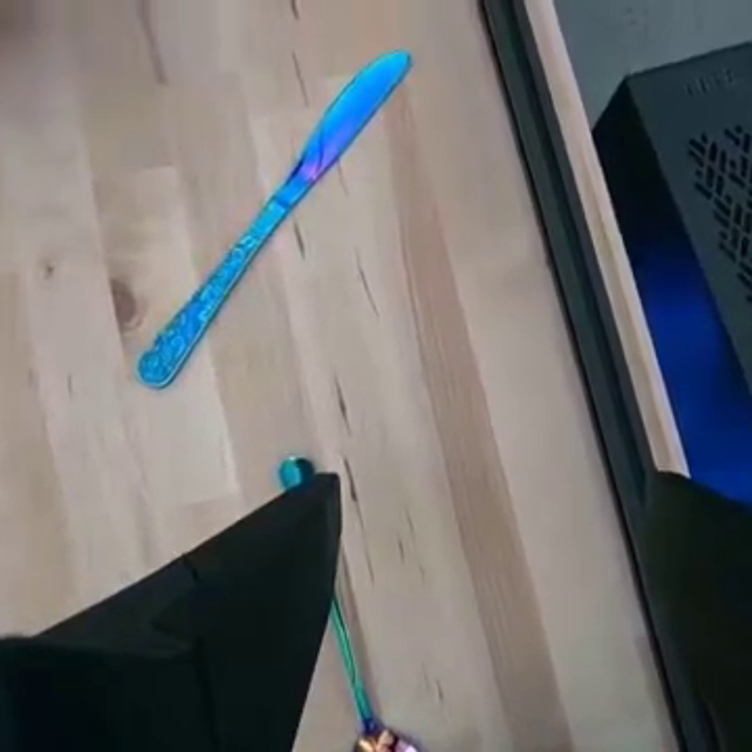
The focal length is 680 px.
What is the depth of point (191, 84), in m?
0.364
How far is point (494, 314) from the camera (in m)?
0.356
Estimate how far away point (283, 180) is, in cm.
36.0
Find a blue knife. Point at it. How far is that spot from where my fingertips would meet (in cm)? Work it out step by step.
Where the fingertips would meet: pixel (494, 495), depth ≈ 10.9 cm
Blue knife: pixel (370, 86), depth ≈ 37.0 cm
Ahead = object depth - fingertip depth = 37.0 - 10.9 = 26.1 cm
Right of the fingertips ≈ -4.2 cm
Down from the fingertips ≈ -18.0 cm
Distance = √(ahead² + right² + down²) = √(26.1² + (-4.2)² + (-18.0)²) = 32.0 cm
